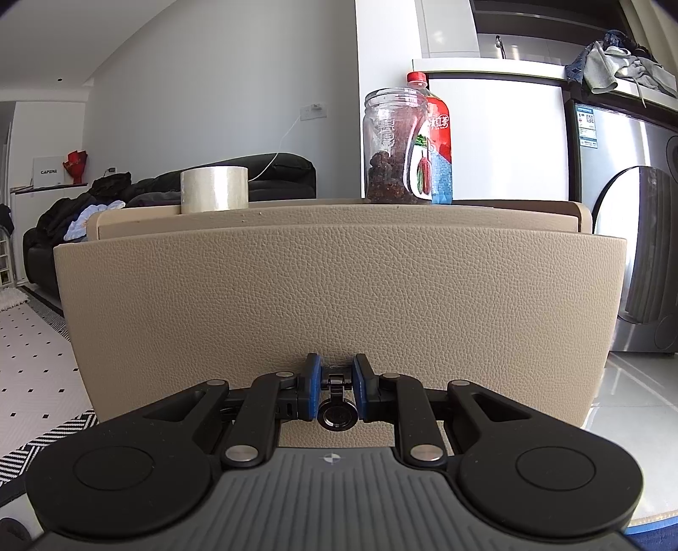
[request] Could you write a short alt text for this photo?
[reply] A black gripper in front of a beige textured panel, with a jar, a bottle and a roll of tape on top, in a bright room.
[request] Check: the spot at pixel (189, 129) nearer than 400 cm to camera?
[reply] yes
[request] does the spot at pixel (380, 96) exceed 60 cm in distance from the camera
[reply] no
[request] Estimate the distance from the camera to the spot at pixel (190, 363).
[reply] roughly 16.4 cm
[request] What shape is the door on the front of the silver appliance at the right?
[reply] It looks round, though only part of it is in view.
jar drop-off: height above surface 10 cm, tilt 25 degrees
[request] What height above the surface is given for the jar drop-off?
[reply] The height given for the jar drop-off is 10 cm.
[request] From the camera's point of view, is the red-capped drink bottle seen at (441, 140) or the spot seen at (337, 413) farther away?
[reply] the red-capped drink bottle
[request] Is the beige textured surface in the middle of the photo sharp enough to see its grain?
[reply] Yes, its leather-like grain is clearly visible.
